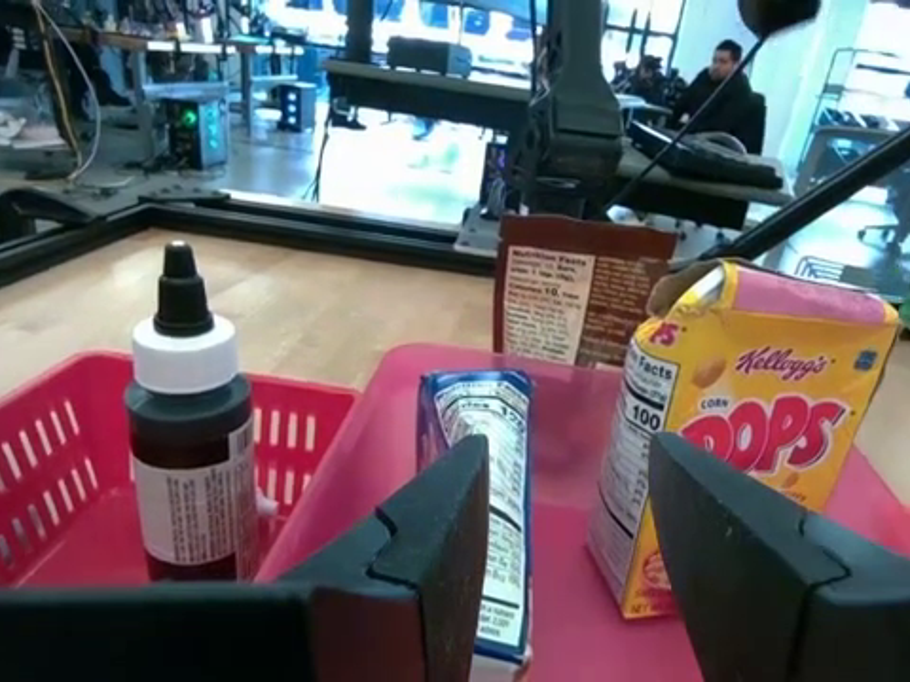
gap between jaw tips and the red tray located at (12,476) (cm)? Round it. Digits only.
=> 20
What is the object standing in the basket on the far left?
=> A dark bottle with a pointed black tip
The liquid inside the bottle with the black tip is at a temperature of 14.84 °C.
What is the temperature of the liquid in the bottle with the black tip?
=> The liquid in the bottle is at 14.84 °C.
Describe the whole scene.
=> A gripper with two dark fingers is held over a pink bin containing small food boxes, including a yellow Kellogg's Corn Pops box. Next to it is a pinkish-red slotted basket with a bottle in it, and a brown packet with a nutrition label stands behind. The background is a bright workshop or lab with benches, computers and a person sitting at the upper right.
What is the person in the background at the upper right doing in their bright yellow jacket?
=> The jacket is dark, not yellow; they appear to be sitting.
